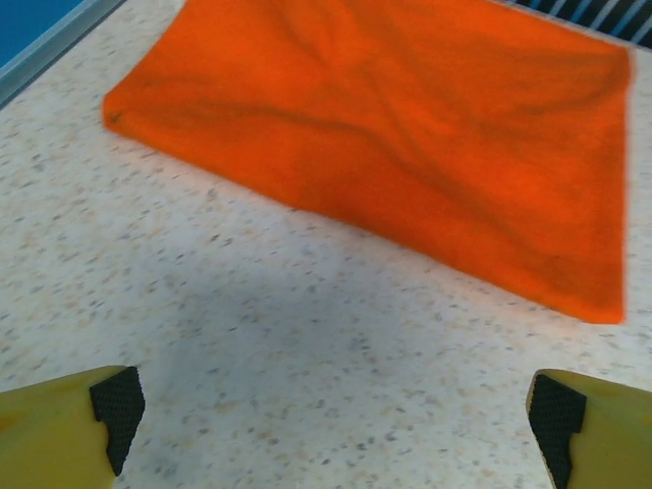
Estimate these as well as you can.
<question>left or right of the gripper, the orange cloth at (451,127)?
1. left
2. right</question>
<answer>2. right</answer>
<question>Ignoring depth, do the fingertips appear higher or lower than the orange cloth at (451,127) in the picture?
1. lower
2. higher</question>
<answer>1. lower</answer>
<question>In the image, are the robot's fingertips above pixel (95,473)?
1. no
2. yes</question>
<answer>2. yes</answer>
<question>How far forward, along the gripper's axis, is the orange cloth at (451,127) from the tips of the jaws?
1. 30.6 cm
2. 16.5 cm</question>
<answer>2. 16.5 cm</answer>
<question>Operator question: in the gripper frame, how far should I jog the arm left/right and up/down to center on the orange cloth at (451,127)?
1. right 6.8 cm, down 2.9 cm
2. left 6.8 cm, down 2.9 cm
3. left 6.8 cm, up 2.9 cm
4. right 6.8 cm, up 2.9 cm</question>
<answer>4. right 6.8 cm, up 2.9 cm</answer>
